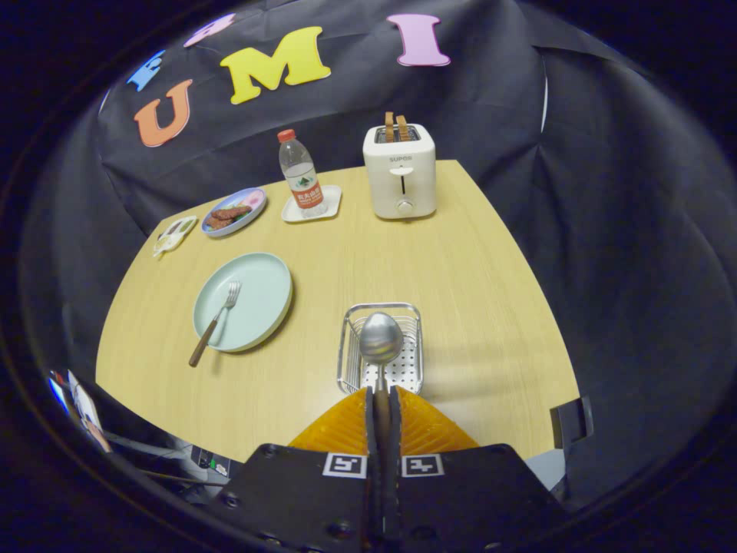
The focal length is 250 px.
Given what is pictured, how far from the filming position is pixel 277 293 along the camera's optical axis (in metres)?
0.399

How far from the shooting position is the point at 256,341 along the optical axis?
1.055 ft

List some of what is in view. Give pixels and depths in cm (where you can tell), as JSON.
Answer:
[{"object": "wire cutlery holder", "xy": [354, 352]}, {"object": "fork", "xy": [215, 323], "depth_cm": 34.7}, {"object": "metal spoon", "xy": [381, 338]}, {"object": "water bottle", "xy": [300, 173]}, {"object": "small dish", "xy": [174, 233]}, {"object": "white toaster", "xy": [399, 173], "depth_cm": 36.8}]

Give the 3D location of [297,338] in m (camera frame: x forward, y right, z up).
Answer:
(0.343, -0.105, -0.103)

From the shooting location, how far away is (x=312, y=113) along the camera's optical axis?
604 mm

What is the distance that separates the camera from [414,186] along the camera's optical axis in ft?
1.311

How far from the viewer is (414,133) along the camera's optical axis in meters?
0.417

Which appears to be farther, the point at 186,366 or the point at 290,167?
the point at 290,167

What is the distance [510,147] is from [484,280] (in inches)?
27.80

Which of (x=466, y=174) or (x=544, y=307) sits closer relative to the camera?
(x=544, y=307)

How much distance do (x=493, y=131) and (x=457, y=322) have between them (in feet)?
2.557

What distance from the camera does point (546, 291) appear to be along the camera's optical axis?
0.785 m

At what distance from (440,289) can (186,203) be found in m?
1.076

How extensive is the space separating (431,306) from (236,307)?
13.08 inches

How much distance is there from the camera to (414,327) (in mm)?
309

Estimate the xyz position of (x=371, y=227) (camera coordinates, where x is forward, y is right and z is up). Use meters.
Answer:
(0.483, 0.004, 0.111)

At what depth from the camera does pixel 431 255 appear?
0.409 metres

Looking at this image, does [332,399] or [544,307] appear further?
[544,307]
